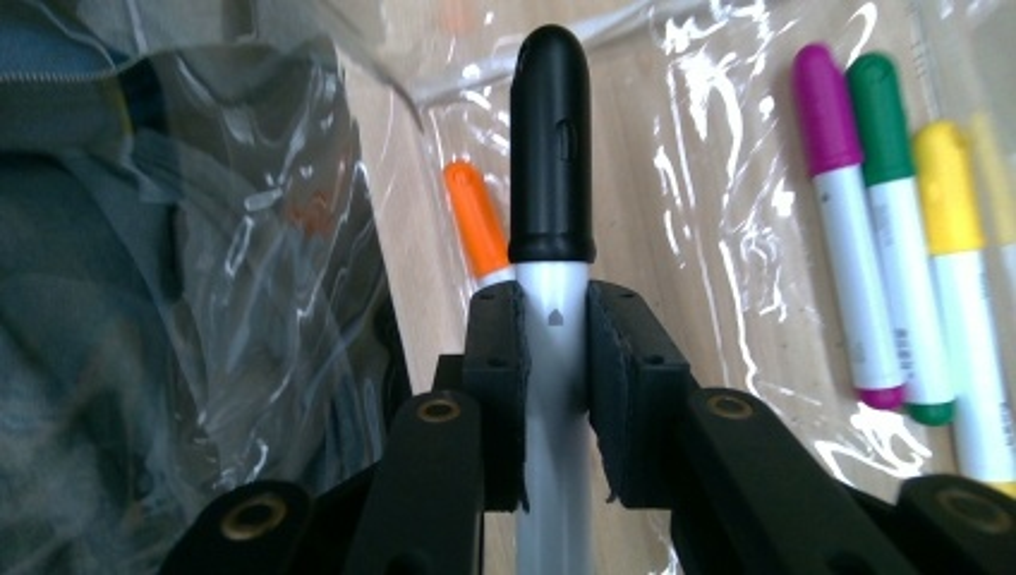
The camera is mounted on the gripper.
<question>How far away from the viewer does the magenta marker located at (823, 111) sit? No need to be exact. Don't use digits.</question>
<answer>Eighteen centimetres</answer>
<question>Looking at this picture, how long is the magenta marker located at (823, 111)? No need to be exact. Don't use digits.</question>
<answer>Thirteen centimetres</answer>
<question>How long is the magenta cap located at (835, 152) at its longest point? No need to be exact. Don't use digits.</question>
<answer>Five centimetres</answer>
